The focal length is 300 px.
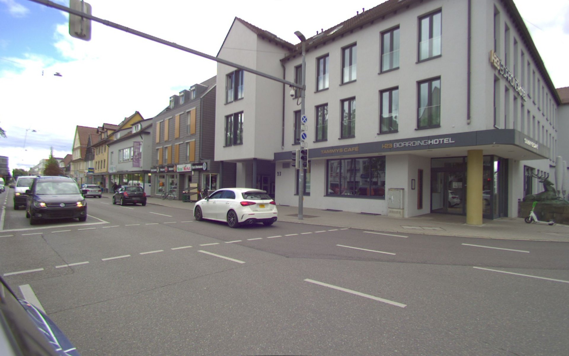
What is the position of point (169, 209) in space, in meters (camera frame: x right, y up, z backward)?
(-8.05, -2.31, -21.61)

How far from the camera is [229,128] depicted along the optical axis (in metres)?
23.3

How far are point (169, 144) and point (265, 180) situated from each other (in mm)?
11416

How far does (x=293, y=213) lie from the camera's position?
1031 centimetres

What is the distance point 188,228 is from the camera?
10827 millimetres

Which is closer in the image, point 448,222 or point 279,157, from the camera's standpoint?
point 448,222

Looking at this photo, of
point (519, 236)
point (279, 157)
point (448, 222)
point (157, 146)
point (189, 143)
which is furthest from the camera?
point (157, 146)

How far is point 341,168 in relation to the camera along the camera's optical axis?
18.1 meters

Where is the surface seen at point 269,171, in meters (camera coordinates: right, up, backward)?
(-1.00, 0.51, -27.86)

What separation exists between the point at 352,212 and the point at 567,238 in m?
8.94

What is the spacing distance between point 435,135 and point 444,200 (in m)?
6.65

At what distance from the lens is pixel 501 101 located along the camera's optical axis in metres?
14.1

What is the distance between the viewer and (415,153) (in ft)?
46.6

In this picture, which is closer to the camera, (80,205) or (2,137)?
(80,205)

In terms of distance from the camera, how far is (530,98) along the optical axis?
19.4 metres

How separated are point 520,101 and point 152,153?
36.9 metres

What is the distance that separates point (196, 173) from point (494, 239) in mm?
21760

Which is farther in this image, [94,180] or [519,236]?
[94,180]

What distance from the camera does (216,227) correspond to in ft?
37.4

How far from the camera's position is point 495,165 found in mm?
16916

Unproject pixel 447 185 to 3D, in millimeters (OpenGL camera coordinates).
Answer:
(10593, -517, -18710)

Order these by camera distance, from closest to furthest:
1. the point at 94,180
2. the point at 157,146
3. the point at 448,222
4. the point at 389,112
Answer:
the point at 448,222, the point at 389,112, the point at 157,146, the point at 94,180

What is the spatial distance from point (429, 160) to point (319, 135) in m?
6.86
